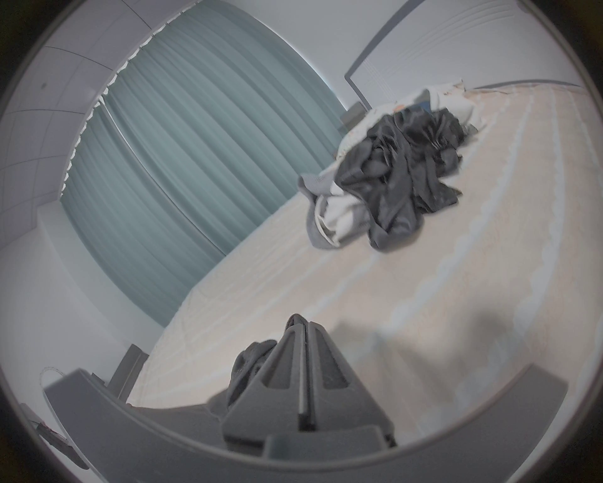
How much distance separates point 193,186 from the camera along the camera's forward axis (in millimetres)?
1223

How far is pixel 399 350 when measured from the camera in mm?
95

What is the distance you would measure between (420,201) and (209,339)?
1.497ft

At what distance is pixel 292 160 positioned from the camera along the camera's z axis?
4.215 feet

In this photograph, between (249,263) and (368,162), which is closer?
(368,162)

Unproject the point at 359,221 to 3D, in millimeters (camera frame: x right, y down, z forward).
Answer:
(81, -28, 217)

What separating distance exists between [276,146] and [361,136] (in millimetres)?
784

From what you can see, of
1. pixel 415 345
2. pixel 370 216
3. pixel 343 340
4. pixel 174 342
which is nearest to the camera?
pixel 415 345

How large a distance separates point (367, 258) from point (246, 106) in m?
1.510

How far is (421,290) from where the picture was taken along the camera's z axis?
116 millimetres

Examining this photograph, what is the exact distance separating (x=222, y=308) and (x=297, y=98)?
1.564 m

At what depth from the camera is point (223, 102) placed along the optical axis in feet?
3.292

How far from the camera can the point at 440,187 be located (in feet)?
0.526

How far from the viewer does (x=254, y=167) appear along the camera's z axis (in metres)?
1.256

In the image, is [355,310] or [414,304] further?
[355,310]

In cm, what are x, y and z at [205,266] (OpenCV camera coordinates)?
(-97.0, 24.7, 149.9)

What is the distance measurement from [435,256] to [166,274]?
2.133 metres

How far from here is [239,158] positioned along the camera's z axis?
1209mm

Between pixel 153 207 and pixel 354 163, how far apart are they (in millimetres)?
1808

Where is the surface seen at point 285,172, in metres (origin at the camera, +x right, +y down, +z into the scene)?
(-0.133, -0.582, 1.311)

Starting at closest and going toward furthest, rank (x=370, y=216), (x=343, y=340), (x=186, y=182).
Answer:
(x=343, y=340)
(x=370, y=216)
(x=186, y=182)

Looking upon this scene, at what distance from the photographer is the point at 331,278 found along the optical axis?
0.693 feet

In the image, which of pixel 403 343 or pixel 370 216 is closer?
pixel 403 343
